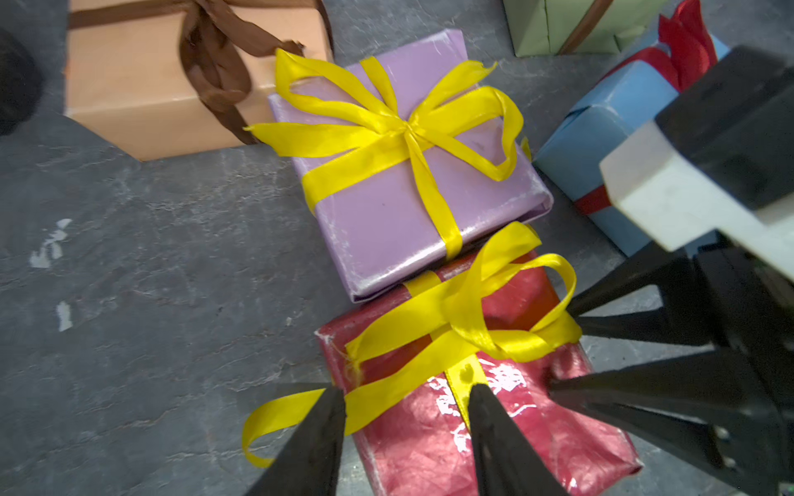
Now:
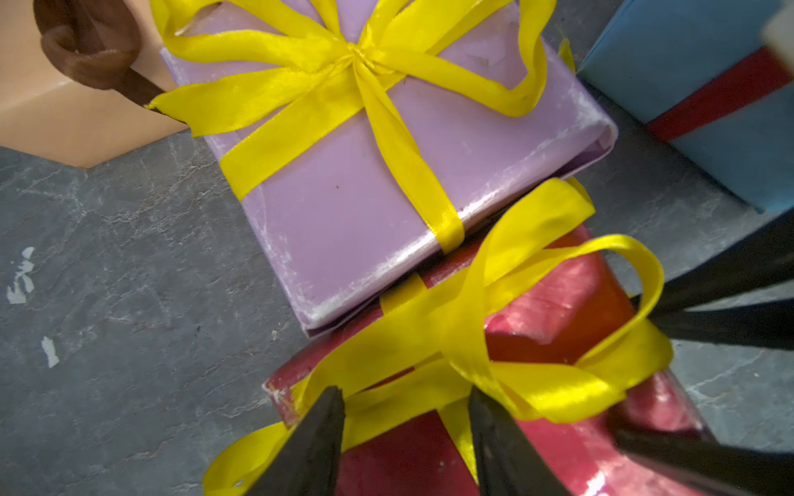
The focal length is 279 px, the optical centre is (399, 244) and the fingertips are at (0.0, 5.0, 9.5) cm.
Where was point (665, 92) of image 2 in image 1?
[584, 183]
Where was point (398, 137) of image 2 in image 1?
[428, 180]
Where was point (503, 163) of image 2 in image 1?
[488, 206]
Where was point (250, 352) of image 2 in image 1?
[265, 334]
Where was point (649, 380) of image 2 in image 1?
[568, 351]
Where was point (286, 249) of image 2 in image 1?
[346, 239]
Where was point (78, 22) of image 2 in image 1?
[203, 63]
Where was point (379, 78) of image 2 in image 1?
[418, 143]
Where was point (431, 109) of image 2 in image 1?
[448, 168]
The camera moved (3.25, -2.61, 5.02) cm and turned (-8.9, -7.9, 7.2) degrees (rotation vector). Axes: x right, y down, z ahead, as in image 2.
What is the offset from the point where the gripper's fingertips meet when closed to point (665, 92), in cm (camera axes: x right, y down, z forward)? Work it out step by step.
Same point in image 1: (584, 183)
Lens distortion: small, but non-square pixels can throw off triangulation
Estimated depth: about 14.9 cm
Right of the camera: about 14.2 cm
Down from the camera: about -7.6 cm
Offset = (right, down, depth) - fingertips = (14.2, -7.6, 14.9) - (0.0, 5.0, 9.5) = (14.2, -12.6, 5.4) cm
Between the fingers? no
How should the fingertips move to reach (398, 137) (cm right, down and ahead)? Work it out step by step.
Same point in image 1: (428, 180)
Lens distortion: small
Without the rotation = (428, 180) rotated by (8.9, 7.9, -7.2) degrees = (458, 124)
Parallax in x = 458 - 398 = 60 px
Pixels from centre = 458 - 399 = 59 px
Depth = (focal length * move right - pixels from centre * move ahead) / parallax = (279 * 3.25 - 59 * 5.02) / 60 = (906.75 - 296.18) / 60 = 610.57 / 60 = 10.2 cm
Right of the camera: about -0.1 cm
Down from the camera: about -3.7 cm
Offset = (right, down, depth) - fingertips = (-0.1, -3.7, 10.2) - (0.0, 5.0, 9.5) = (-0.1, -8.7, 0.7) cm
Between the fingers? no
